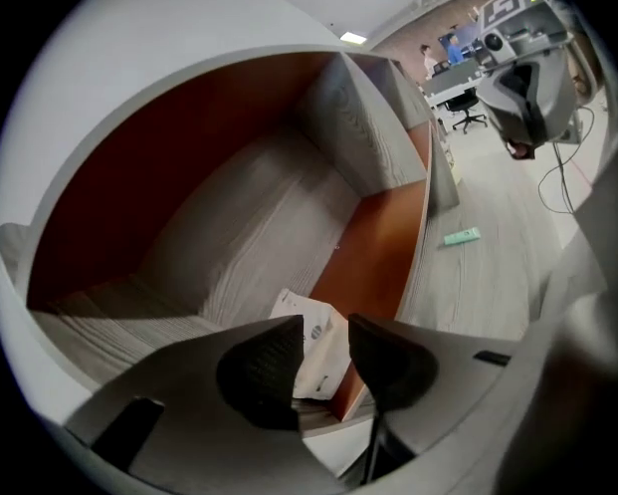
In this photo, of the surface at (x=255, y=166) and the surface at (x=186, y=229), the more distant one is the surface at (x=255, y=166).
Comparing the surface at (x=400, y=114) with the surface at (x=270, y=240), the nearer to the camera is the surface at (x=270, y=240).
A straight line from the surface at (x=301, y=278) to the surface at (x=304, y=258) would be 2.9 cm long.
